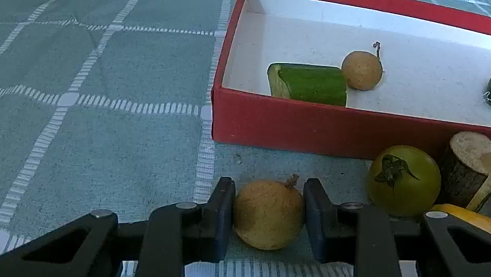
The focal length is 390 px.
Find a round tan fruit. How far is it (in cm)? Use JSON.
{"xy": [268, 219], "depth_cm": 13.2}
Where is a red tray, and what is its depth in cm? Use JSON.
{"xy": [376, 131], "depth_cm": 18.9}
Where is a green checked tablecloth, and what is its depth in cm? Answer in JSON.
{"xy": [41, 82], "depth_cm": 22.5}
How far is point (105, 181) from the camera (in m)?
0.168
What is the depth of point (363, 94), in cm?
25.6
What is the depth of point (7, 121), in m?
0.189
